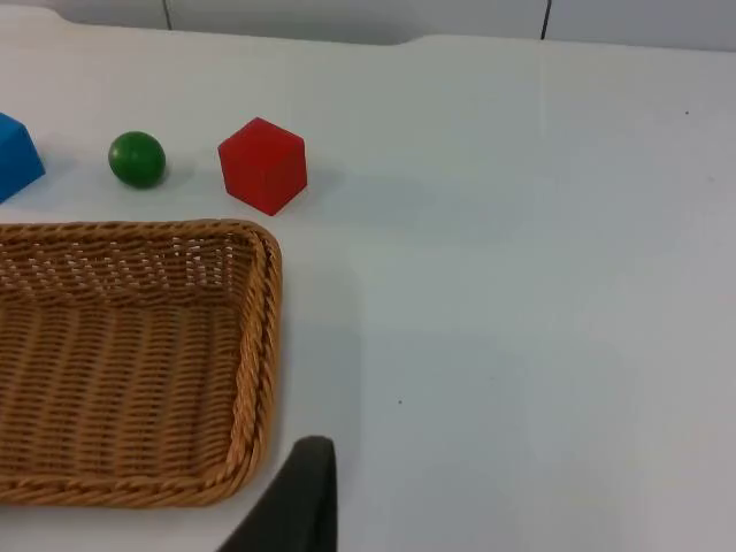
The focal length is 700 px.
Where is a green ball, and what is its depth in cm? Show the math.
Position in the image: (136, 159)
Edges: (137, 131), (137, 188)
Span in pixels = 188 − 131 = 57 px
Real span ≈ 4.4 cm
Depth = focal length × real span ÷ span in pixels = 700 × 4.4 ÷ 57 = 54.0 cm
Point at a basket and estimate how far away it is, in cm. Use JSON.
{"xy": [259, 346], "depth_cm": 40.2}
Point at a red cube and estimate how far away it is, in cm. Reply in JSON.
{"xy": [262, 165], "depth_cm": 52.2}
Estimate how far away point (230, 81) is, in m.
0.68
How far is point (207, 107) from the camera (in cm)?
64.9
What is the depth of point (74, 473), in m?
0.40
